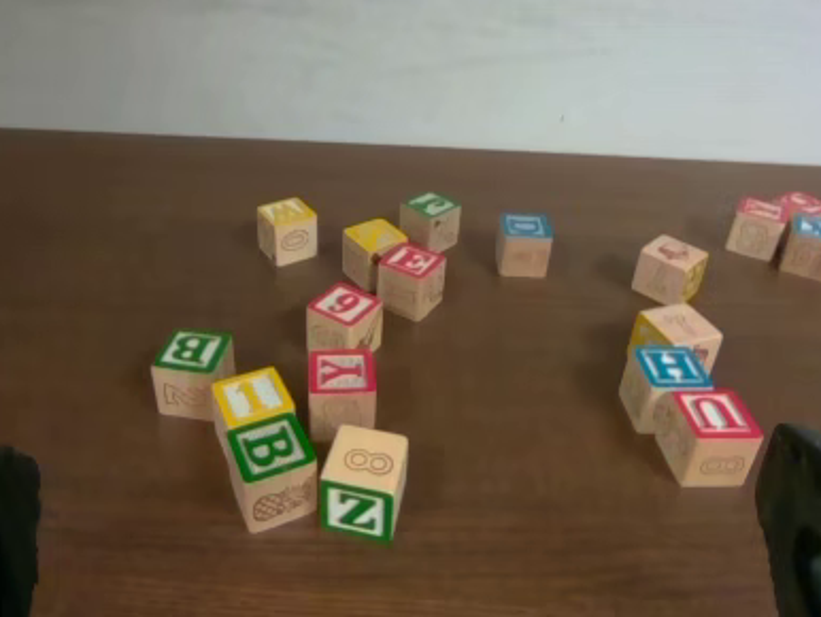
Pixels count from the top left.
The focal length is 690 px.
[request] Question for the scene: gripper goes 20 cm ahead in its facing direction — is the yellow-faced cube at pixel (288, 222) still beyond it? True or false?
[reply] true
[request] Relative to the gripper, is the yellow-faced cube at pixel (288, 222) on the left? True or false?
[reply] true
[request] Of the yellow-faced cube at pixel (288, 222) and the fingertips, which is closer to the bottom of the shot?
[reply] the fingertips
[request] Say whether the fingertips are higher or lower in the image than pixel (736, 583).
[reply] higher
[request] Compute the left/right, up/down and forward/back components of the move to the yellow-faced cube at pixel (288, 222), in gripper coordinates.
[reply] left by 5.6 cm; down by 11.3 cm; forward by 32.6 cm
